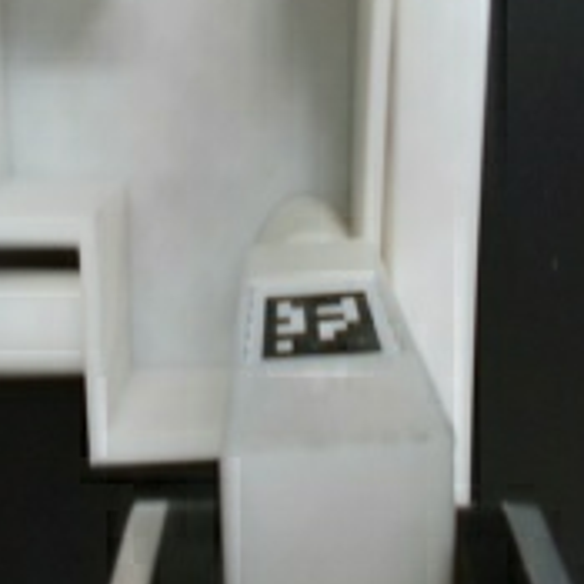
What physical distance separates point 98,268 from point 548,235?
5.01 inches

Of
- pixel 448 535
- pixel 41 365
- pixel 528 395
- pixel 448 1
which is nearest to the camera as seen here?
pixel 448 535

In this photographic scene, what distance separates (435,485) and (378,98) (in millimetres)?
66

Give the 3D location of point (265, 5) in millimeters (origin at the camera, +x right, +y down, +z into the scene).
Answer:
(-7, -44, 142)

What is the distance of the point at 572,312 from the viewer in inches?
6.35

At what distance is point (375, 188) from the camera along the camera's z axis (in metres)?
0.127

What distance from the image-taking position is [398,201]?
12.5 centimetres

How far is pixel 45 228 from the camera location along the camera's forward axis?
126 mm

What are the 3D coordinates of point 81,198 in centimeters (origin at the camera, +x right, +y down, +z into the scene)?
(-5.4, -1.4, 13.6)

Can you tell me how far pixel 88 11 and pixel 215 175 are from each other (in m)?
0.041

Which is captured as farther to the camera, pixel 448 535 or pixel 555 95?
pixel 555 95

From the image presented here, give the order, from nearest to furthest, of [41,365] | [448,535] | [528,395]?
[448,535]
[41,365]
[528,395]

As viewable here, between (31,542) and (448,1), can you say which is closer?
(448,1)

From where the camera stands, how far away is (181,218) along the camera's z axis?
0.151 metres

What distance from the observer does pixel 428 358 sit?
0.131 meters

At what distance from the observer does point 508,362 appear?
16.3cm

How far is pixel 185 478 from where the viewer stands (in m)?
0.163

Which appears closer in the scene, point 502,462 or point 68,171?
point 68,171

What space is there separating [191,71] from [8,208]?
0.164ft

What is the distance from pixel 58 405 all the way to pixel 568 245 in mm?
156

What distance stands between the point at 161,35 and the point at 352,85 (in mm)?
53

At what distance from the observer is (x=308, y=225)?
0.144 m

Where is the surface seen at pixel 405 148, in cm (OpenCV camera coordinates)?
(2.7, -1.9, 12.3)
